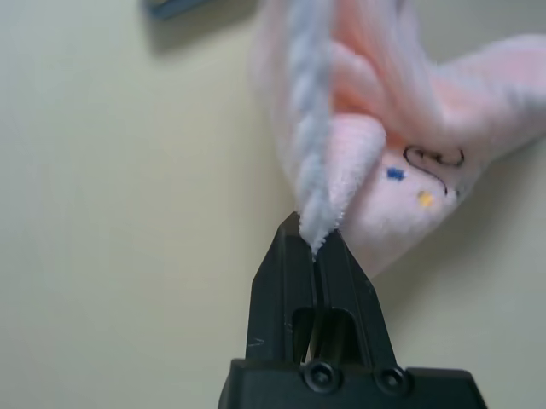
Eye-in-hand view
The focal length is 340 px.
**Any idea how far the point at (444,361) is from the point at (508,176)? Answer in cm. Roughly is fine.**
I'd say 13 centimeters.

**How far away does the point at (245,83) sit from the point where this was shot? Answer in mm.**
305 millimeters from the camera.

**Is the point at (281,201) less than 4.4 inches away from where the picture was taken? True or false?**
False.

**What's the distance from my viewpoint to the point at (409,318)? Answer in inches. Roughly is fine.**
That's 9 inches.

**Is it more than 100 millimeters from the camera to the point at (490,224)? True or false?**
True.

